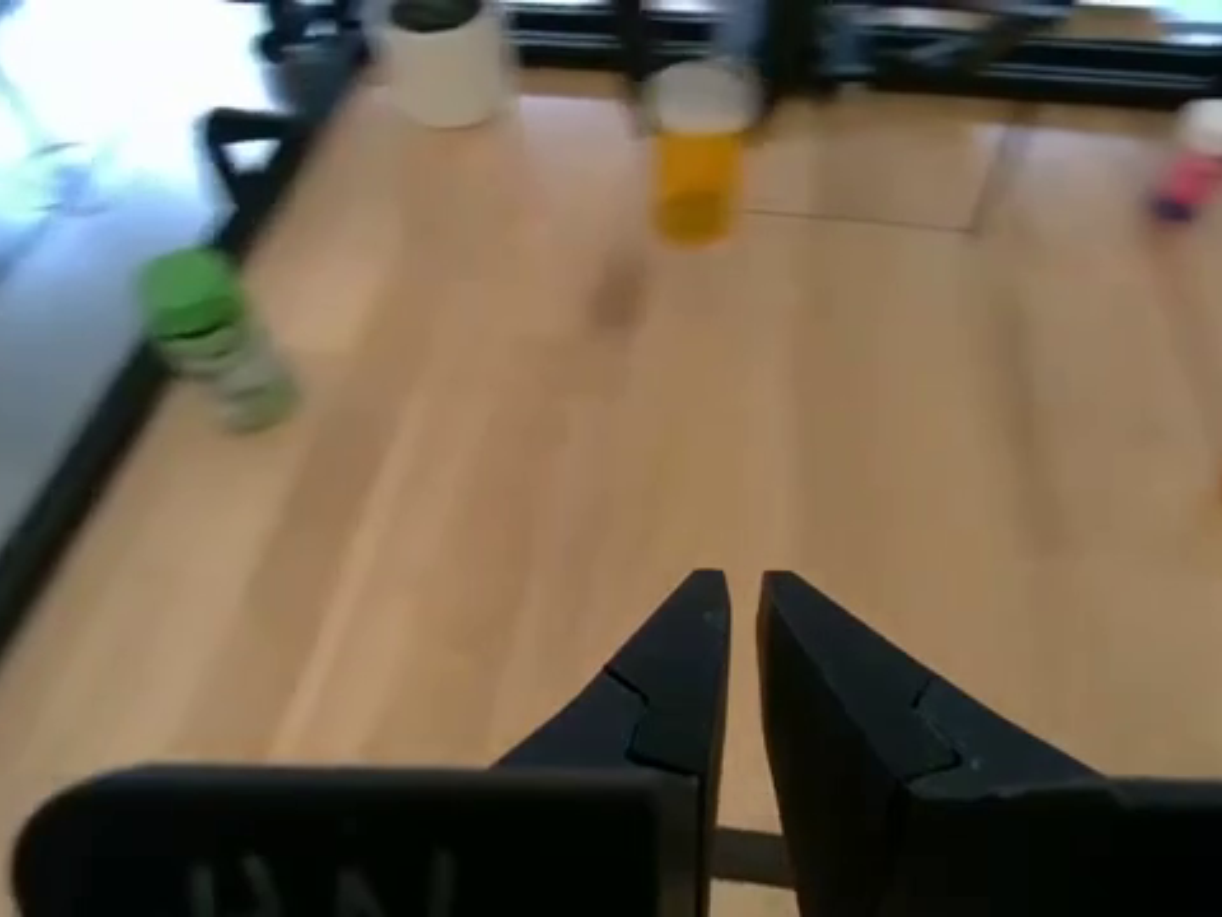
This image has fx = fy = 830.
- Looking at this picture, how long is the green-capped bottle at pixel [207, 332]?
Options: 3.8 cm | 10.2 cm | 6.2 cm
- 10.2 cm
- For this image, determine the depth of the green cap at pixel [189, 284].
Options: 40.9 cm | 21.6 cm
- 40.9 cm
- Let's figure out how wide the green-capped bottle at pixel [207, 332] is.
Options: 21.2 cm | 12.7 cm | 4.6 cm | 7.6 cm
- 4.6 cm
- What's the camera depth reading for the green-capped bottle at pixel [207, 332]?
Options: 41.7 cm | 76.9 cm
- 41.7 cm
